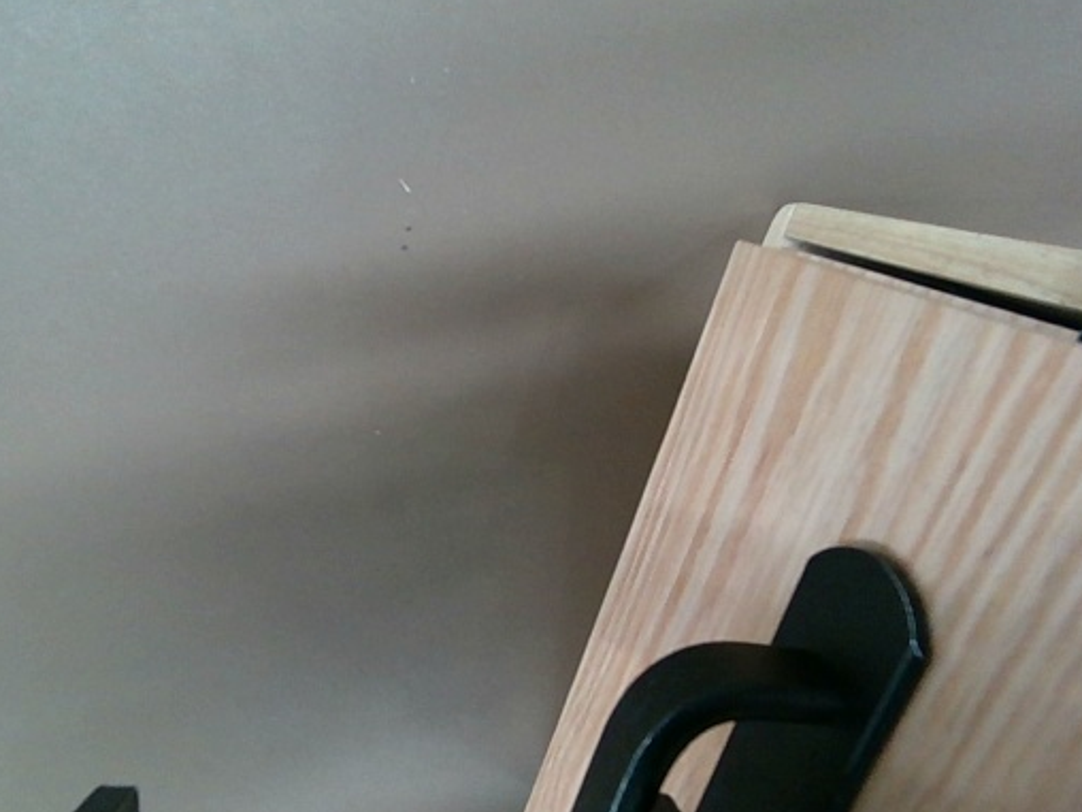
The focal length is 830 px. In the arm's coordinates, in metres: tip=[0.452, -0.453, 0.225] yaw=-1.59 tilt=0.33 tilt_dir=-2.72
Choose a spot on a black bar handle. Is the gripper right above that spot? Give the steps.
Black bar handle: at (644, 764)
Spot straight below the gripper: (331, 395)
Gap right in the image ≈ 0.042 m
Gap up in the image ≈ 0.023 m (as if seen from straight overhead; perspective puts the point's pixel below the landing spot)
Image right, in the arm's axes = (cos(yaw), sin(yaw)) = (cos(-1.59), sin(-1.59)) = (-0.019, -1.000)
Image up, in the arm's axes = (-sin(yaw), cos(yaw)) = (1.000, -0.019)
Move = gap right × image right + gap up × image up = 0.042 × (-0.019, -1.000) + 0.023 × (1.000, -0.019) = (0.022, -0.042) m
Goal = tip + move = (0.452, -0.453) + (0.022, -0.042) = (0.474, -0.495) m
Length of the move = √(0.022² + (-0.042)²) = 0.047 m
Lined up (within 0.02 m)? 0.047 ≥ 0.02, so no
